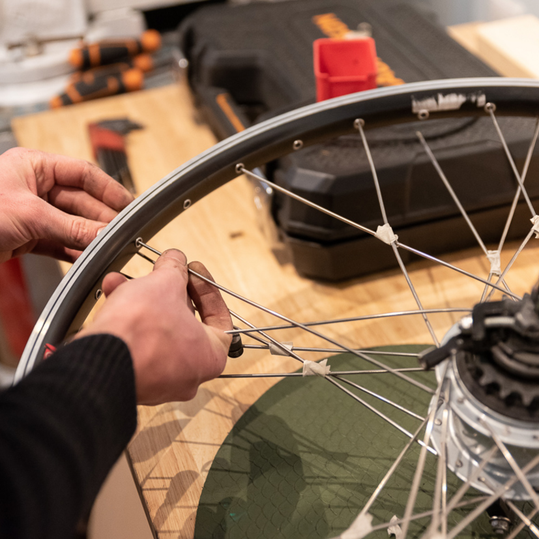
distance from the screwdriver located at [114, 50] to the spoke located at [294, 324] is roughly 0.668m
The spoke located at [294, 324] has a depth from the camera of 0.609m.
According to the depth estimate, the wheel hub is 0.491m from the camera.
